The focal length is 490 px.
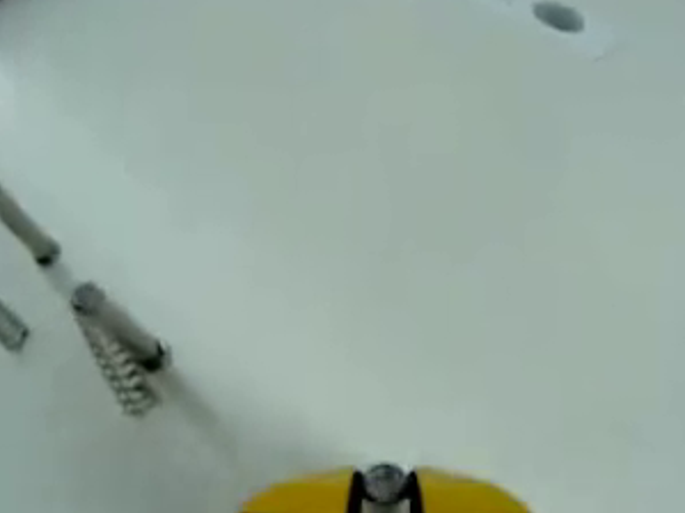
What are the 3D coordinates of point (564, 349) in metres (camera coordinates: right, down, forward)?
(0.090, 0.039, 0.180)

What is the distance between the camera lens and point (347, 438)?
170 mm

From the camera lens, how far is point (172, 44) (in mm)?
298

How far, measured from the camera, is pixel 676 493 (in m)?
0.14

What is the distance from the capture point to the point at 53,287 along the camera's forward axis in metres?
0.21

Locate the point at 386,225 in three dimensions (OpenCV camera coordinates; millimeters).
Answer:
(19, -14, 215)

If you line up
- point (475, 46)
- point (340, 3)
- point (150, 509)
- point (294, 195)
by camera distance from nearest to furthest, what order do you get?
point (150, 509), point (294, 195), point (475, 46), point (340, 3)

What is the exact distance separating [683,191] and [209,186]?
0.25 meters

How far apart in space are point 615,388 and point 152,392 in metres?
0.19

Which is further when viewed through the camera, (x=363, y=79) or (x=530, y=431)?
(x=363, y=79)

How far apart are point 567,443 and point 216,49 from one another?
29.8 cm

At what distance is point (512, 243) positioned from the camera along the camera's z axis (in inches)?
8.13

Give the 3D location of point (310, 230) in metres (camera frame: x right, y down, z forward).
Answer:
(-0.014, -0.012, 0.216)

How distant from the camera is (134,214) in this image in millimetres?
227

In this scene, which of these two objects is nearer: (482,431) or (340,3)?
(482,431)

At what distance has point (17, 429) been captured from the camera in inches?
6.86

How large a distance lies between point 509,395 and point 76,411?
180mm

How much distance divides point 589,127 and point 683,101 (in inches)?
3.68

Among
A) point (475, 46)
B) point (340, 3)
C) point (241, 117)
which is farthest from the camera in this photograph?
point (340, 3)

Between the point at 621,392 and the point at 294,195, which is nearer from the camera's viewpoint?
the point at 621,392

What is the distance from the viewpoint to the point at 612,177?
22.2 cm

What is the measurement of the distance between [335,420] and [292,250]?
0.250 ft

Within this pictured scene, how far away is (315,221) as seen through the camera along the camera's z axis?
218 mm
